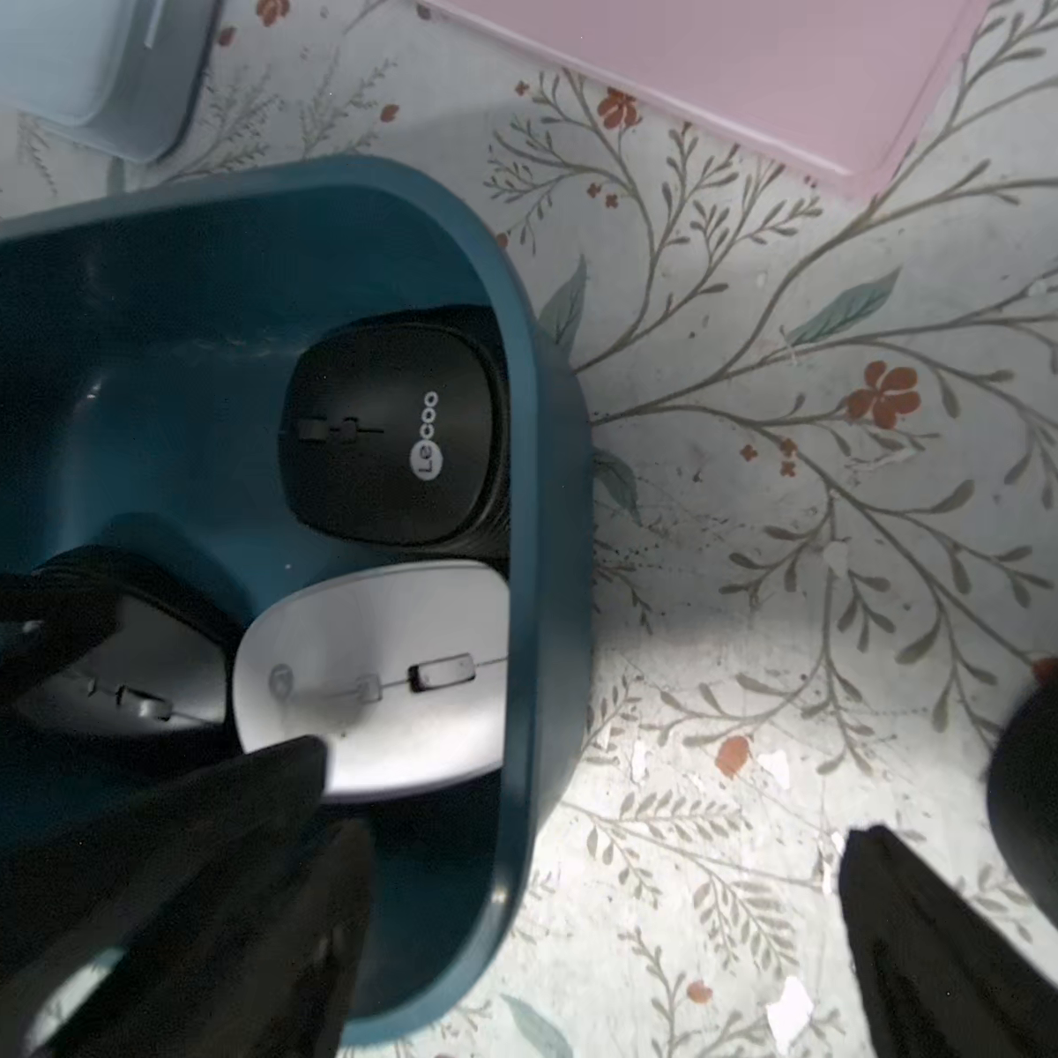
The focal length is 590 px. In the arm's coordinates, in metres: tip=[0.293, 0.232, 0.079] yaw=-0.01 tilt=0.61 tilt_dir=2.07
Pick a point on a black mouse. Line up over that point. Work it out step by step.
Black mouse: at (393, 428)
Spot straight below the gripper: (697, 735)
Offset right in the image ≈ -0.065 m
Offset up in the image ≈ 0.073 m
Image right, in the arm's axes = (cos(yaw), sin(yaw)) = (cos(-0.01), sin(-0.01)) = (1.000, -0.010)
Image up, in the arm's axes = (-sin(yaw), cos(yaw)) = (0.010, 1.000)
Move = offset right * image right + offset up * image up = -0.065 * (1.000, -0.010) + 0.073 * (0.010, 1.000) = (-0.064, 0.074) m
Goal = tip + move = (0.293, 0.232) + (-0.064, 0.074) = (0.229, 0.306) m
Length of the move = sqrt((-0.064)^2 + 0.074^2) = 0.098 m
Lined up already (within 0.02 m)? 0.098 >= 0.02, so no
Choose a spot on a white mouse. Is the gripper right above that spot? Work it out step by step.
White mouse: at (376, 659)
Spot straight below the gripper: (697, 735)
Offset right in the image ≈ -0.068 m
Offset up in the image ≈ 0.022 m
Image right, in the arm's axes = (cos(yaw), sin(yaw)) = (cos(-0.01), sin(-0.01)) = (1.000, -0.010)
Image up, in the arm's axes = (-sin(yaw), cos(yaw)) = (0.010, 1.000)
Move = offset right * image right + offset up * image up = -0.068 * (1.000, -0.010) + 0.022 * (0.010, 1.000) = (-0.068, 0.023) m
Goal = tip + move = (0.293, 0.232) + (-0.068, 0.023) = (0.225, 0.255) m
Length of the move = sqrt((-0.068)^2 + 0.023^2) = 0.072 m
Lined up (within 0.02 m)? 0.072 >= 0.02, so no
